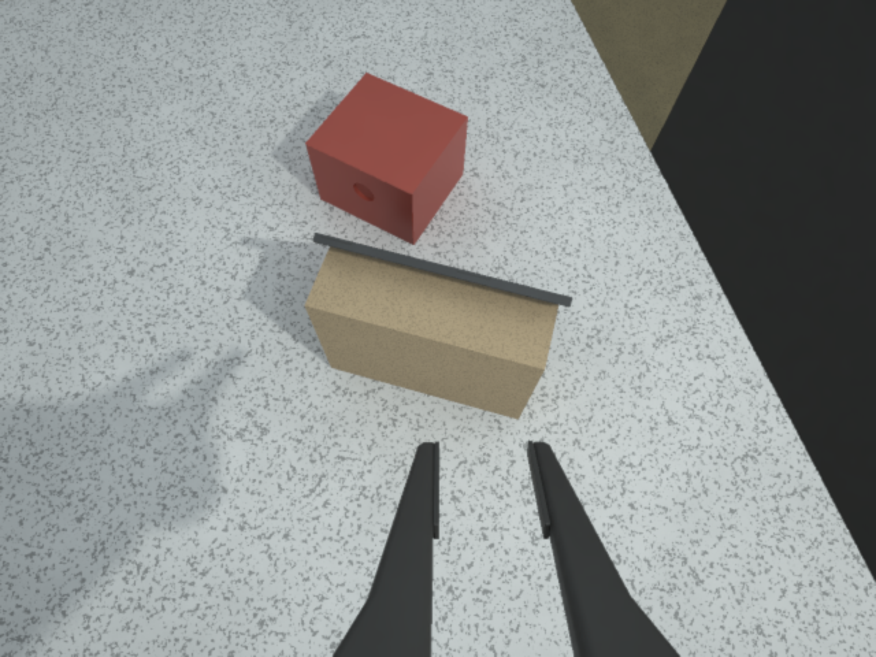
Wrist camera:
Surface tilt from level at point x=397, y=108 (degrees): 0
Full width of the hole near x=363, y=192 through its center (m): 0.017
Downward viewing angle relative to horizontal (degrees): 65
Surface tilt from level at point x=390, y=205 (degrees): 90
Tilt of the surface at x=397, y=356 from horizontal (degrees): 90
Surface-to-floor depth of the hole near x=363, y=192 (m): 0.003
